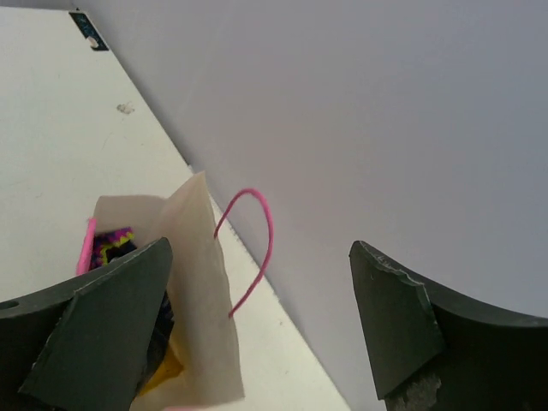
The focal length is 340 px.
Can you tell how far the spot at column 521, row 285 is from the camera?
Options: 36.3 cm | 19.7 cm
36.3 cm
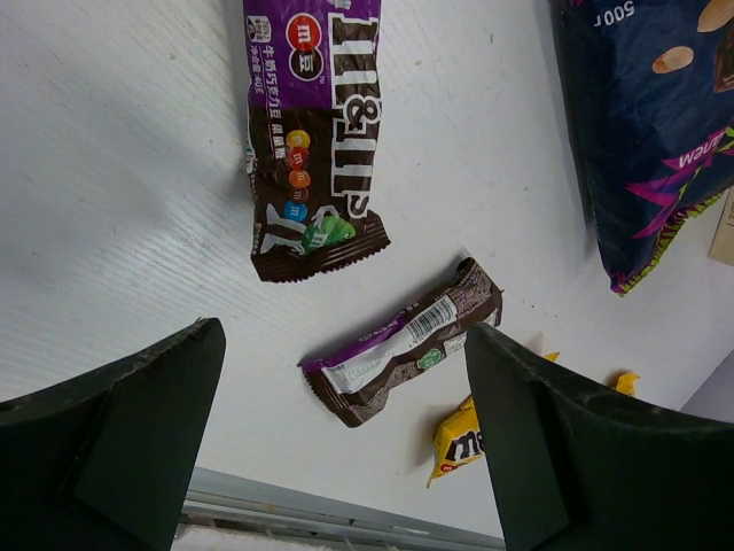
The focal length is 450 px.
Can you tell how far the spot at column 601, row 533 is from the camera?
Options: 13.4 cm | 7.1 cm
7.1 cm
